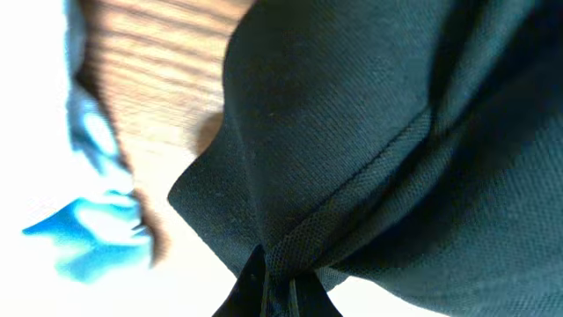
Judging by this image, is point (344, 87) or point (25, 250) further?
point (25, 250)

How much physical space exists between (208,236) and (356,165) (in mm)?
71

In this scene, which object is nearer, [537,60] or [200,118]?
[537,60]

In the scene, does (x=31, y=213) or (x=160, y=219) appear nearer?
(x=31, y=213)

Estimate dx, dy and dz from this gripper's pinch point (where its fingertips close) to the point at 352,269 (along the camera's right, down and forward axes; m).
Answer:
(0.027, 0.007, 0.010)

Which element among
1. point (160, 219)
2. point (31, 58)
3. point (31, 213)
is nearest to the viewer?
point (31, 58)

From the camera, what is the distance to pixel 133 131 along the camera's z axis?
0.128 m

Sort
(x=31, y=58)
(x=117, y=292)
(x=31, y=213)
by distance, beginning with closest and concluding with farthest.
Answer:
(x=31, y=58) < (x=31, y=213) < (x=117, y=292)

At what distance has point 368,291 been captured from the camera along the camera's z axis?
0.162 metres

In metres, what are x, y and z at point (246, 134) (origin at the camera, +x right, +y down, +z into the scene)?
(-0.013, -0.009, 0.104)

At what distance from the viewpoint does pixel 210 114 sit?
0.390 feet

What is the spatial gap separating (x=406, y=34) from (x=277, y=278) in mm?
88

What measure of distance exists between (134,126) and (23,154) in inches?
1.59

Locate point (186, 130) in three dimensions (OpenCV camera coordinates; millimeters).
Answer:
(-42, -12, 125)

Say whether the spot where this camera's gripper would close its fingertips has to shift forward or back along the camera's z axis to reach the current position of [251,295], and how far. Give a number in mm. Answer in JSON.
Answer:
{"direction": "back", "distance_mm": 33}

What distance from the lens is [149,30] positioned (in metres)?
0.105

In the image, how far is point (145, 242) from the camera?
0.150 meters

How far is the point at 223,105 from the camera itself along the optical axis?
0.379 ft

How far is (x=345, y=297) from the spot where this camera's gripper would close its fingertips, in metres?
0.094

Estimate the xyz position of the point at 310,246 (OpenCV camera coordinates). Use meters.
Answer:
(0.009, 0.027, 0.089)

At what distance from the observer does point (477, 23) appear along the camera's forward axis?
0.304 ft

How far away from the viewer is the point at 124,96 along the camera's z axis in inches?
4.73

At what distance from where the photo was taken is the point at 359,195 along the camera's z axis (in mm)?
97

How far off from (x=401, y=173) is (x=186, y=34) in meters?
0.093

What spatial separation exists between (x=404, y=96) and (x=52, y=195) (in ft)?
0.484

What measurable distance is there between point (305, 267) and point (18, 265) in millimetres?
143

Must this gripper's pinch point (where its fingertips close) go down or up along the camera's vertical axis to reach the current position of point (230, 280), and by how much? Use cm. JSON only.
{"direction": "down", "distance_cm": 4.0}
